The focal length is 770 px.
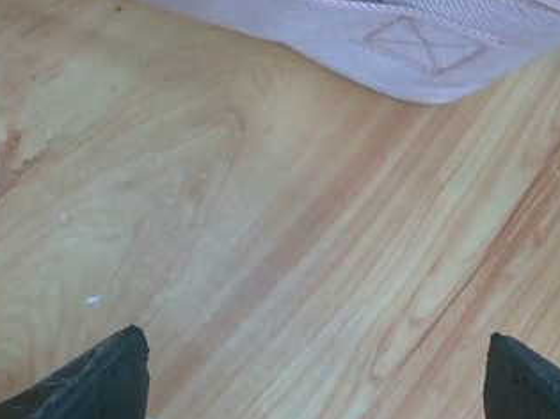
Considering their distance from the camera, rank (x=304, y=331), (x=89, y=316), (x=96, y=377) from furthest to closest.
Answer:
(x=304, y=331)
(x=89, y=316)
(x=96, y=377)

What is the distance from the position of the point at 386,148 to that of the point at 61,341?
124 mm

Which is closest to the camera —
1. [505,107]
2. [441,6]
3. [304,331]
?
[441,6]

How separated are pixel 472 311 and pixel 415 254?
0.100 feet

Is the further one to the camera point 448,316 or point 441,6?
point 448,316

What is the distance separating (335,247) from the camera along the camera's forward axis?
254mm

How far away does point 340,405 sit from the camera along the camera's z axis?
0.248 meters

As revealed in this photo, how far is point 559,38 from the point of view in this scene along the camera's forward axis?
19.7 centimetres

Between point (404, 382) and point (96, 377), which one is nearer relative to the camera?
point (96, 377)

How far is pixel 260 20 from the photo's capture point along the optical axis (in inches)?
8.69

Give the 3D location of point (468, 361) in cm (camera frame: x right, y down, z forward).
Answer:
(6.7, 5.4, 26.7)

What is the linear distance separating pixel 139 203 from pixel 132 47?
0.047 metres

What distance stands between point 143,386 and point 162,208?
0.313 ft

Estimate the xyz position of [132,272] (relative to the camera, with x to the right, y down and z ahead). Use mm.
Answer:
(-43, 19, 230)

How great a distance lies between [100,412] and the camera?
115 millimetres

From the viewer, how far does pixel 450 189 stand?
0.273 meters

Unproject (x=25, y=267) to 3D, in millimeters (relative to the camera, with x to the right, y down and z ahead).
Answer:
(-71, 17, 219)

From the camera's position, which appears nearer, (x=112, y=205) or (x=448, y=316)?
(x=112, y=205)

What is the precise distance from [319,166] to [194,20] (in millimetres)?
60

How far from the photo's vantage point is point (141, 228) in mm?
232

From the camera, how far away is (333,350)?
0.249 meters

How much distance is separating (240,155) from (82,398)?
146 mm

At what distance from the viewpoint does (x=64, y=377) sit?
4.54 inches
